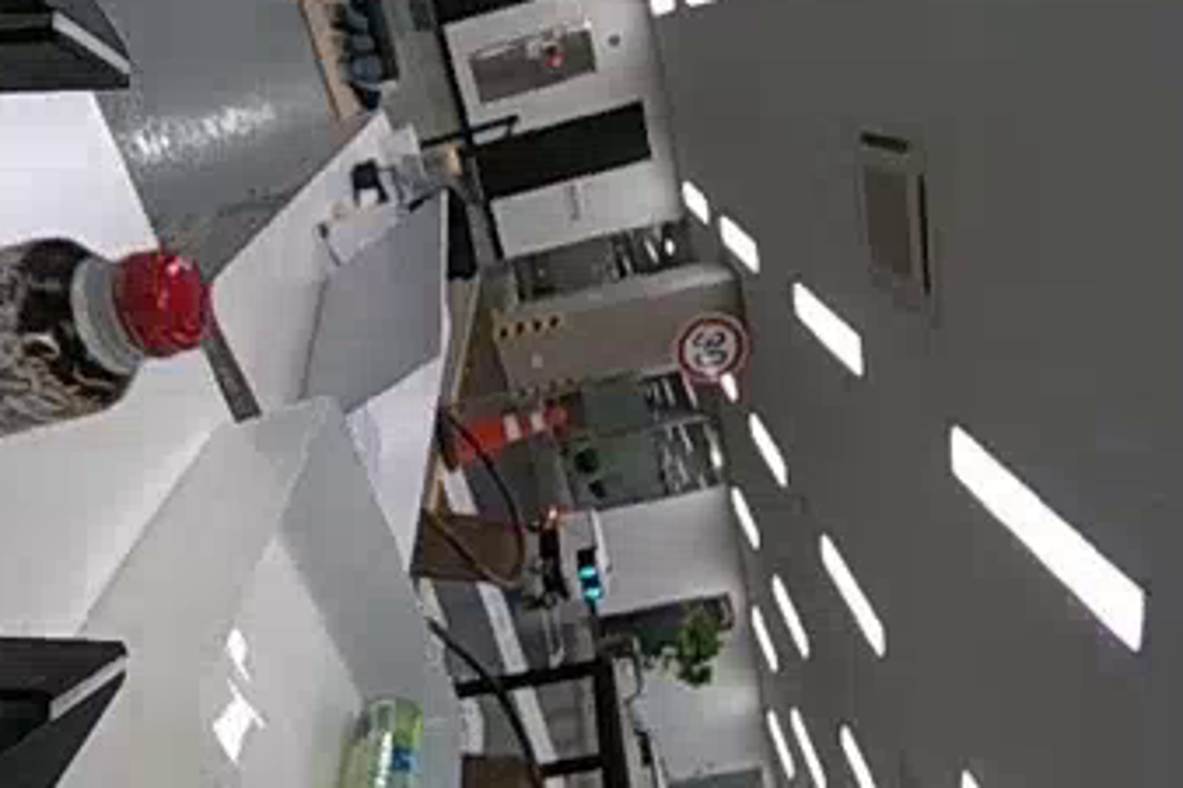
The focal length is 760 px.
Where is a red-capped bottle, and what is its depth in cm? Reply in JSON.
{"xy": [12, 337], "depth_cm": 24.4}
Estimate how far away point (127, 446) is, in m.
0.435
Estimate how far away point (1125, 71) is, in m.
2.264
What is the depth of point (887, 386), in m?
4.454
